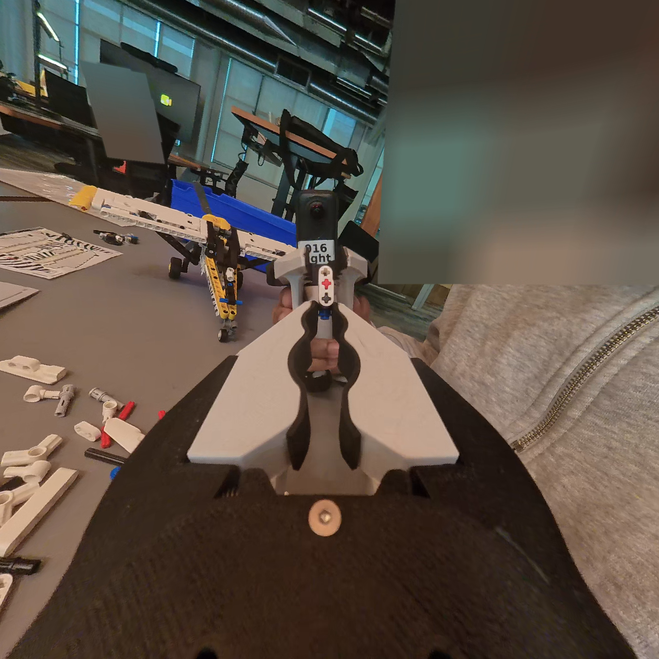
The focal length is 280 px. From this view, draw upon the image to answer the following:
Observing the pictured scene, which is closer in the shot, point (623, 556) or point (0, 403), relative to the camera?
point (623, 556)

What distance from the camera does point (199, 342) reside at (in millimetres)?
297

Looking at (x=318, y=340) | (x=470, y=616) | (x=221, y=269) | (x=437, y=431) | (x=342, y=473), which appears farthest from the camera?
(x=221, y=269)

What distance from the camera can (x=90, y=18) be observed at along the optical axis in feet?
16.125

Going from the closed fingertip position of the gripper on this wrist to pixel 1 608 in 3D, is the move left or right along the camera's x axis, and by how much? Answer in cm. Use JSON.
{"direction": "left", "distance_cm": 12.4}

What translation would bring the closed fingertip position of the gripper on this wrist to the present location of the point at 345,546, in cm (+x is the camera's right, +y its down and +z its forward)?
(0.3, 5.1, -10.6)

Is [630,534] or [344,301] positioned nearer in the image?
[630,534]

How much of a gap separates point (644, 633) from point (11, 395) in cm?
33.7

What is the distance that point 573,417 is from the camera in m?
0.157

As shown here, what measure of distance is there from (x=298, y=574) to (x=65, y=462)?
7.23 inches

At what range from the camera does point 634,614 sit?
0.361 feet

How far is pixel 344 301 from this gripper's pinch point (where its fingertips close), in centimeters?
5.6

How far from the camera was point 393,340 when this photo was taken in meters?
0.375

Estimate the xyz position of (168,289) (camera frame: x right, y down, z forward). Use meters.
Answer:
(-0.218, -0.054, 0.374)

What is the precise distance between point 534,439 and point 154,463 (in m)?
0.202

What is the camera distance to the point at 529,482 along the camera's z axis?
2.36 inches

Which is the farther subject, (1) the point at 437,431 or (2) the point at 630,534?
(2) the point at 630,534

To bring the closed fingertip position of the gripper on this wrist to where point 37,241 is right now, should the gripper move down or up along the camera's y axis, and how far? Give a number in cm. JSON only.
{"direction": "up", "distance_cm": 9.8}

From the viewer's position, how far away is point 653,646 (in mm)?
103

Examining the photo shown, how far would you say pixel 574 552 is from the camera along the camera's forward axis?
0.135m

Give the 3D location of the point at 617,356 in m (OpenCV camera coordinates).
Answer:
(0.152, 0.014, 0.146)

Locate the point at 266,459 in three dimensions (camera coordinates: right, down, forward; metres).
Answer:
(-0.015, 0.031, 0.066)

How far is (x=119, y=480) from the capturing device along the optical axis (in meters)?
0.060

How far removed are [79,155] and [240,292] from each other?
2.483 meters

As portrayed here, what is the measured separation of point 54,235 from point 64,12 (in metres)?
8.005

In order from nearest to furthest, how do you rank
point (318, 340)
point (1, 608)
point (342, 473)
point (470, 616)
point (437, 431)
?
point (470, 616), point (437, 431), point (1, 608), point (342, 473), point (318, 340)

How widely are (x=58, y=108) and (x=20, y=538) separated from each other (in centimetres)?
437.8
